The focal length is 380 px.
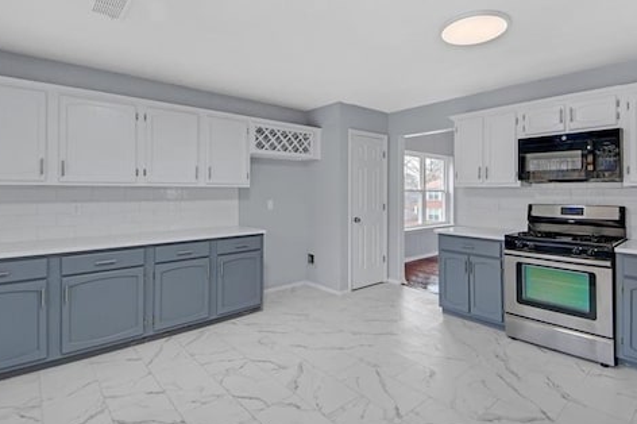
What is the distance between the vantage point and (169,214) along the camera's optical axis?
403 centimetres

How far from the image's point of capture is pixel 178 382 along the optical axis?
2.69 metres

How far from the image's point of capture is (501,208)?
12.8ft

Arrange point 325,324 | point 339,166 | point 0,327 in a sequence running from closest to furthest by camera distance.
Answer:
point 0,327
point 325,324
point 339,166

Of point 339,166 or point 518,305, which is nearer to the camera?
point 518,305

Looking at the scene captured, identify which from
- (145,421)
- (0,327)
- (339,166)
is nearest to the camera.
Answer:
(145,421)

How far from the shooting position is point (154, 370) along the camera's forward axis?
2.89 m

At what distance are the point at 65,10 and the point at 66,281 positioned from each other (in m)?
1.86

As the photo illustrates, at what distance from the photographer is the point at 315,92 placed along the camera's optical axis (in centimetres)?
413

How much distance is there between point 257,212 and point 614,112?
3723 millimetres

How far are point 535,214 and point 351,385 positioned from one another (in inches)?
94.7

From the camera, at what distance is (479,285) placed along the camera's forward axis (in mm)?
3527

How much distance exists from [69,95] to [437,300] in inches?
161

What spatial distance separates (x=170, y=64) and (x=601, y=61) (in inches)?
147

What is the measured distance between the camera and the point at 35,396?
8.48 ft

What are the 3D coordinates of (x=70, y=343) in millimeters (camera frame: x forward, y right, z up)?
(2990, -1800, -955)

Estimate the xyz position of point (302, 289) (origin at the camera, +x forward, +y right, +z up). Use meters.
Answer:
(4.94, -0.18, -0.98)

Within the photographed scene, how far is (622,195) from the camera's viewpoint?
10.1 ft

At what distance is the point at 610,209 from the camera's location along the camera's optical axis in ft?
10.1

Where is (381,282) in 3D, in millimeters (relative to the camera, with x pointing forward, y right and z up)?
(5118, 869, -948)

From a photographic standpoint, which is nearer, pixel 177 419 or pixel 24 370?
pixel 177 419

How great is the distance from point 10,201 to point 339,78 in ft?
9.70

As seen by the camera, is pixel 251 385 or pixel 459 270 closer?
pixel 251 385
